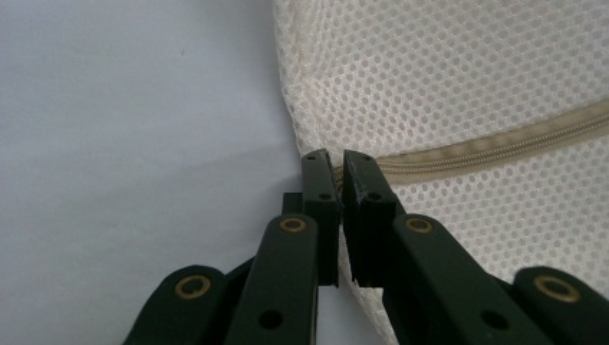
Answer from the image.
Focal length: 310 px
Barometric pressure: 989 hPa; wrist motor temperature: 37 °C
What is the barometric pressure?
The barometric pressure is 989 hPa.

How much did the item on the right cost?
Can't tell from the photo

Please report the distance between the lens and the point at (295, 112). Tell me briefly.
Maybe 12.5 centimeters.

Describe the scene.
A black gripper with brass-colored rings at its joints reaches in from the bottom of the view. Its fingers are at the edge of a white mesh item with a beige zipper. The item lies on a plain, pale surface that fills the left side.

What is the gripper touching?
The edge of a white item, it seems

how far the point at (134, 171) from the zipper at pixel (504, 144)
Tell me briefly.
Approximately 17.3 centimeters.

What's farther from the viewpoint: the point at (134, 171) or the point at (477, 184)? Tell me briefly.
Probably the point at (477, 184).

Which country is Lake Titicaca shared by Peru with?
Bolivia

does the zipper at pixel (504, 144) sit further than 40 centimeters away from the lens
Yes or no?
No.

